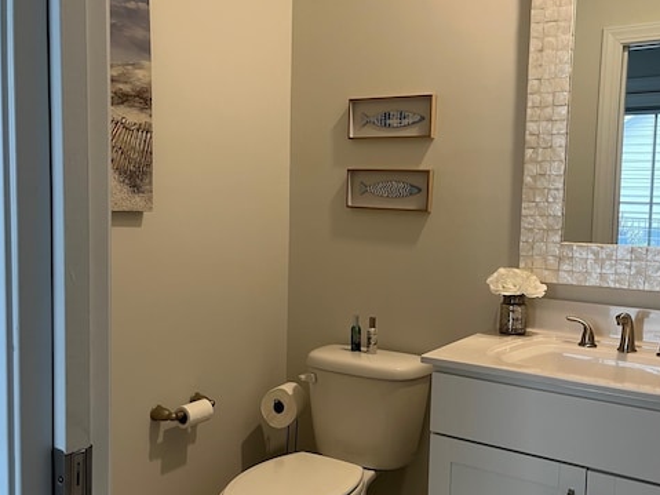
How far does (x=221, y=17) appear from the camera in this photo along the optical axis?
7.41 feet

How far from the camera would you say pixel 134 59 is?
1.96m

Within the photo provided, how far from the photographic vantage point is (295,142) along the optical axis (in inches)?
101

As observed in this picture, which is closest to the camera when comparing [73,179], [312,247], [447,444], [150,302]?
[73,179]

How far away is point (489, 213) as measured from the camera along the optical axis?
85.2 inches

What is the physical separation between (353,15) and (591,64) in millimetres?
842

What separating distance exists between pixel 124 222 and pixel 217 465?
3.06 feet

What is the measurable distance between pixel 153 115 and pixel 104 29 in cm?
123

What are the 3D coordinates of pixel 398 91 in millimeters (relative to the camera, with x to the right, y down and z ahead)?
(231, -520, 2314)

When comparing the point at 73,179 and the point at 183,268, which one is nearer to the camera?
the point at 73,179

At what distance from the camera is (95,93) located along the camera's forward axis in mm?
839

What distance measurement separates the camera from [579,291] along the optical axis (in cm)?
201

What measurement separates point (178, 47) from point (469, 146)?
94 centimetres

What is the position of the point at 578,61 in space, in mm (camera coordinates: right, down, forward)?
(720, -540, 1985)

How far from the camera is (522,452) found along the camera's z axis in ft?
5.39

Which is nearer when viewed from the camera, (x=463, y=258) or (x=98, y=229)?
(x=98, y=229)

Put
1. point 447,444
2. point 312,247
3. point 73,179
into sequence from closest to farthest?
point 73,179 → point 447,444 → point 312,247

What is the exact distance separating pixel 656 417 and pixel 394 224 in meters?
1.11

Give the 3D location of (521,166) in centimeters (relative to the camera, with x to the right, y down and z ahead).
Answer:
(59, -25, 210)

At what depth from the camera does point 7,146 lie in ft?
2.51

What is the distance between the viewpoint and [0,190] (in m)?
0.77

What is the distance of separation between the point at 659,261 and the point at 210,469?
1578 mm

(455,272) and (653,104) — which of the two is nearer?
(653,104)
